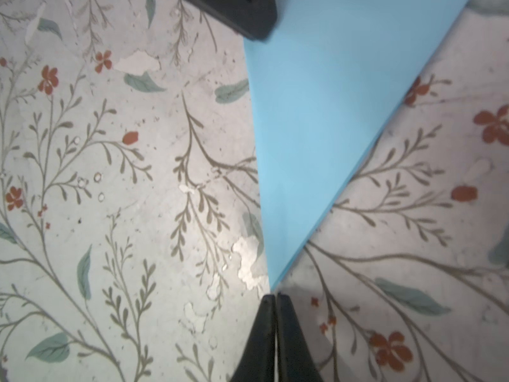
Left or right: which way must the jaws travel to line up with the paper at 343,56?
Pretty sure it's right.
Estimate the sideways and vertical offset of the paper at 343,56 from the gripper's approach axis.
Move the gripper 3.3 centimetres right and 9.3 centimetres up.
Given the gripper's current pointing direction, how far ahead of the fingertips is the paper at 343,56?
Around 5.4 centimetres to go.
